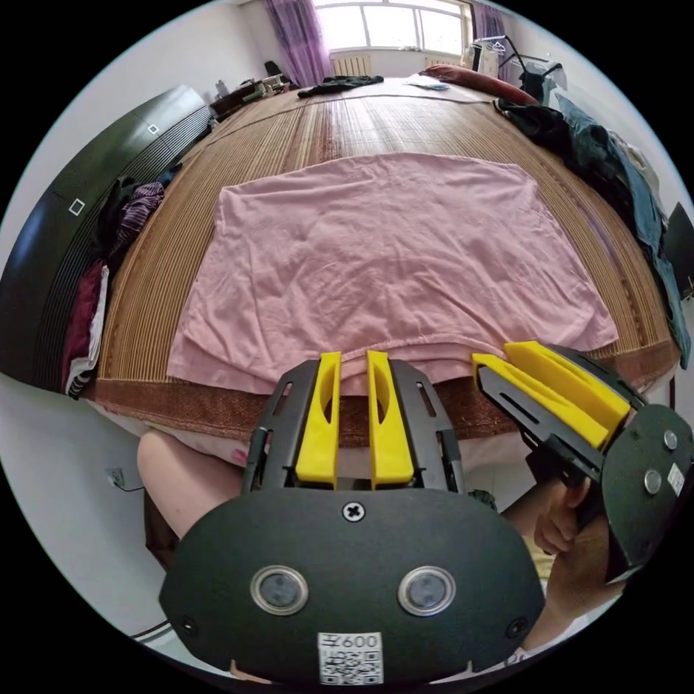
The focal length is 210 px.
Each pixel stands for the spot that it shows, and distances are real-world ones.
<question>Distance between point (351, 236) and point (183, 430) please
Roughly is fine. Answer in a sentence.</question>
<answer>Point (183, 430) lies at a distance from point (351, 236) of about 612 mm.</answer>
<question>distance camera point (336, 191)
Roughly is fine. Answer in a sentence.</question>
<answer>The distance from the camera to point (336, 191) is 482 mm.</answer>
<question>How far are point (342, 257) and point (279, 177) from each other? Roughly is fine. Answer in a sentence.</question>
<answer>A string stretched from point (342, 257) to point (279, 177) would measure 441 mm.</answer>
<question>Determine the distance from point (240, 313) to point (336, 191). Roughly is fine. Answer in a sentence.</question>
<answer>Measured in 3D, the distance from point (240, 313) to point (336, 191) is 410 mm.</answer>
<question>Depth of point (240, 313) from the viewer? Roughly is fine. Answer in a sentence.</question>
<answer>The camera sees point (240, 313) at a depth of 422 mm.</answer>
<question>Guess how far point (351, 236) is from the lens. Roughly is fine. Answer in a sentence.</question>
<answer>The camera is separated from point (351, 236) by 431 mm.</answer>
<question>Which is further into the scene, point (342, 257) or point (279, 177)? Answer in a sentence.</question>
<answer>Of point (342, 257) and point (279, 177), the more distant from the viewpoint is point (279, 177).</answer>
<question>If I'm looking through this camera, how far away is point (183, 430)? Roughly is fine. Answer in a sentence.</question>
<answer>Point (183, 430) appears at a camera distance of 391 mm.</answer>
